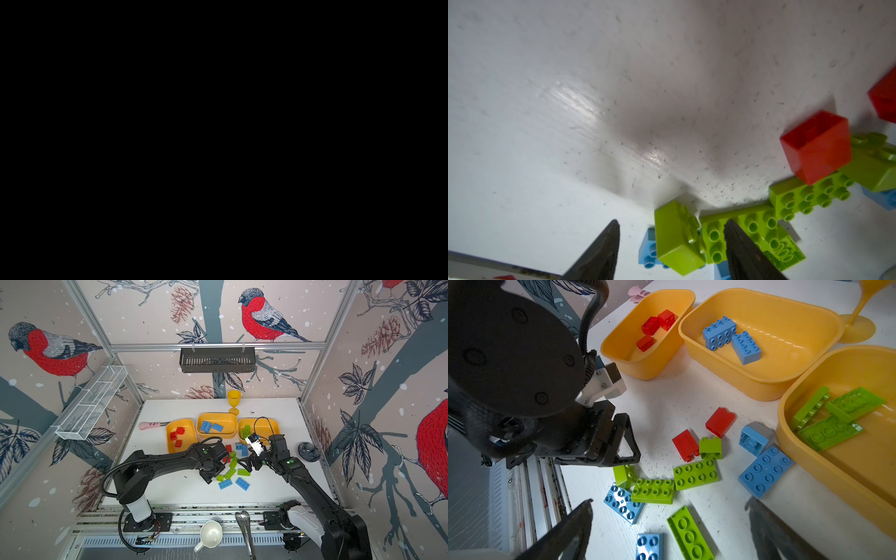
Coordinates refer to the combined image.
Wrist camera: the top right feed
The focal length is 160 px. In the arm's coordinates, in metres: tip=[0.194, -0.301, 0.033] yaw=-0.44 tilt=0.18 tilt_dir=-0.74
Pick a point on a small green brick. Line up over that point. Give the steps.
Small green brick: at (678, 240)
Going straight down, the gripper lands at: (663, 193)
Error right in the picture ≈ 0.005 m
Error up in the picture ≈ -0.008 m
Picture right, in the arm's axes = (cos(yaw), sin(yaw)) = (cos(-0.44), sin(-0.44)) = (0.905, -0.426)
Picture up, in the arm's axes = (-sin(yaw), cos(yaw)) = (0.426, 0.905)
Move = error right * picture right + error up * picture up = 0.005 * (0.905, -0.426) + (-0.008) * (0.426, 0.905) = (0.001, -0.009) m
Goal = tip + move = (0.194, -0.301) + (0.001, -0.009) = (0.195, -0.310) m
Distance to move = sqrt(0.001^2 + (-0.009)^2) = 0.009 m
Already lined up (within 0.02 m)? 0.009 < 0.02, so yes
